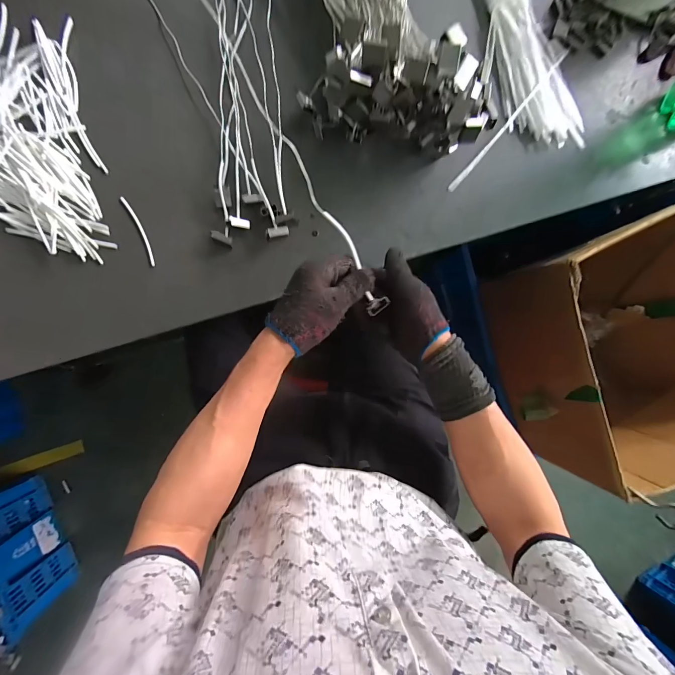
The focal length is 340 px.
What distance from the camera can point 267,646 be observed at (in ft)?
0.705

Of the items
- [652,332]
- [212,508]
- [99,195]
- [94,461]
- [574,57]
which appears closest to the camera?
[212,508]

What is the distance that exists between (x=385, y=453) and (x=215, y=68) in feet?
2.225

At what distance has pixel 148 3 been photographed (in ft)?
1.919

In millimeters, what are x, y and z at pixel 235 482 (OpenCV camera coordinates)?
(-117, 167, 396)

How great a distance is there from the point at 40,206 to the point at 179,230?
0.644ft

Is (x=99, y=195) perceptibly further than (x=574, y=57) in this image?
No

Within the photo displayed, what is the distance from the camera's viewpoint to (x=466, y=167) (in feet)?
2.067

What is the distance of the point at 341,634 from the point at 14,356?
0.648 metres

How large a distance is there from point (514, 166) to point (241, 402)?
65.1 cm

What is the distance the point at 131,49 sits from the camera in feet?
1.912

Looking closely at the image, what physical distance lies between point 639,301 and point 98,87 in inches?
53.54

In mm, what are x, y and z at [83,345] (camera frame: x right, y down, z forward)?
(-425, 13, 576)

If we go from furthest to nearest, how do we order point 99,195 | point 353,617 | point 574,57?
point 574,57 > point 99,195 > point 353,617

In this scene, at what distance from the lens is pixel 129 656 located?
0.231 metres

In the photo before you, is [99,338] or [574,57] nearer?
[99,338]

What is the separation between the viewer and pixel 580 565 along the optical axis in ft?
1.041

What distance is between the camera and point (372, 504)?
0.385 meters

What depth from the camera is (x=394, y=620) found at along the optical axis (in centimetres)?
22.7

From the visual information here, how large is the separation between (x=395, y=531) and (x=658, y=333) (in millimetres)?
1033

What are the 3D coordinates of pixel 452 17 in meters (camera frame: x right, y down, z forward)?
(0.221, -0.614, 0.661)

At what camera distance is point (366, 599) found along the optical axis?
0.246 meters
